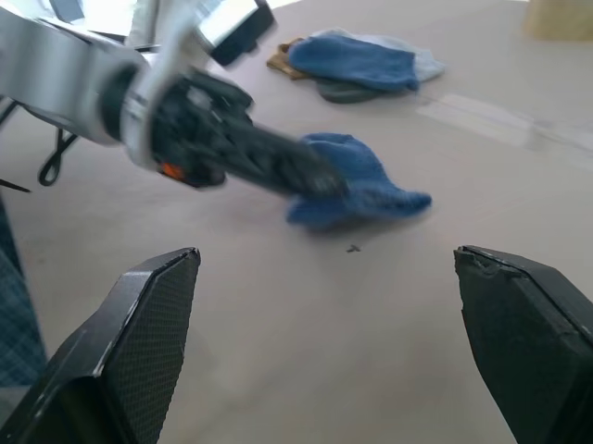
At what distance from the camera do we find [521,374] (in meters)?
0.07

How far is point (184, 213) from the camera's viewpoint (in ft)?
0.91

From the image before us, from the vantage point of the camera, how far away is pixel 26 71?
0.19 m

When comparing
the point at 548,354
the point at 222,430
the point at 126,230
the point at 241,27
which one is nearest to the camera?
the point at 548,354

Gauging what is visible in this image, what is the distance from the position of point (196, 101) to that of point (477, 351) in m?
0.17

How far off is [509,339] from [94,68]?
220 mm

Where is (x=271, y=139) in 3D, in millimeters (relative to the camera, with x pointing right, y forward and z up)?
(-10, 182, 42)

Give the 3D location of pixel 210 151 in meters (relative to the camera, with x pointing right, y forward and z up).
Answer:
(-0.042, 0.189, 0.038)

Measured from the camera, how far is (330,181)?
18.7 centimetres

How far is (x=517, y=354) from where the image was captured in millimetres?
71

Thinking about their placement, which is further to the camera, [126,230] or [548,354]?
[126,230]

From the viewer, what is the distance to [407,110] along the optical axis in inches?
14.08

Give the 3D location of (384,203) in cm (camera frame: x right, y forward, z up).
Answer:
(5.4, 21.1, 1.2)

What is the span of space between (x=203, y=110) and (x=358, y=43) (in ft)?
1.03

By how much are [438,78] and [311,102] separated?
14.5 centimetres

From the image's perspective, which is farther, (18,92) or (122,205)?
(122,205)

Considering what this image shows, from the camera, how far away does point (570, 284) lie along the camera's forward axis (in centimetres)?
7.0

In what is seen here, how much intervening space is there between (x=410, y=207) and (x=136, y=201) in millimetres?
212

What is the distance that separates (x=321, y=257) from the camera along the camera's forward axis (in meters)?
0.23

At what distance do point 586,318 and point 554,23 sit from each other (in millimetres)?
535

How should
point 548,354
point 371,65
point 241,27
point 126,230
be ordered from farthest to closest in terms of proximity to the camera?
point 371,65 > point 126,230 > point 241,27 > point 548,354

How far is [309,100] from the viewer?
399 mm

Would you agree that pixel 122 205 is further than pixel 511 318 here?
Yes
